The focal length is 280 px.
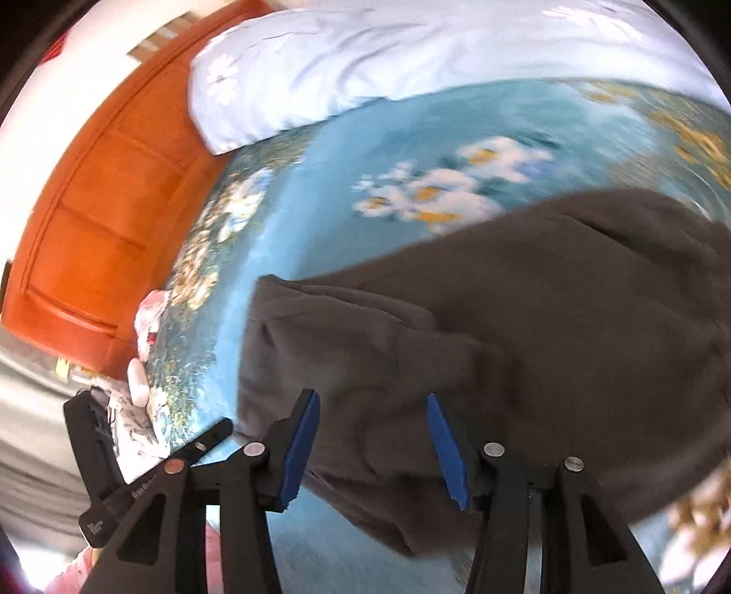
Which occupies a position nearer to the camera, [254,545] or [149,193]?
[254,545]

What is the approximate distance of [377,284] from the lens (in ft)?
0.76

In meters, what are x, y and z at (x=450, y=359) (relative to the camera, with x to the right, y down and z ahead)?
(0.048, 0.025, 0.158)

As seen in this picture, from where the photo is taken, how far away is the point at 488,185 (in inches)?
8.82

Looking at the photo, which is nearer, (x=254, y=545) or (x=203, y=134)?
(x=254, y=545)

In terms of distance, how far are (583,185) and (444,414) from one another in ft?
0.74

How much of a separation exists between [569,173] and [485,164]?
8.7 centimetres

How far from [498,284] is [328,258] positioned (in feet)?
0.66

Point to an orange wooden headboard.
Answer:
(92, 219)

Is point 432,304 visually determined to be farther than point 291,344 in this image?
No

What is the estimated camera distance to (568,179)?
177 mm

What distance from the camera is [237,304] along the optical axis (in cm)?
40.2

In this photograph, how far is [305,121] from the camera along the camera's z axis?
0.50 metres

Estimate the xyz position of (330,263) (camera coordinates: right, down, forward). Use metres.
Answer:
(-0.043, -0.060, 0.310)

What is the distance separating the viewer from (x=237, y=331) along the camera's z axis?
376mm

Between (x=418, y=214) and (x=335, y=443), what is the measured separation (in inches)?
8.59

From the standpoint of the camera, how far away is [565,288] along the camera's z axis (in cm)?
14.2

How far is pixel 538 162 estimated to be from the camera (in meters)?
0.20
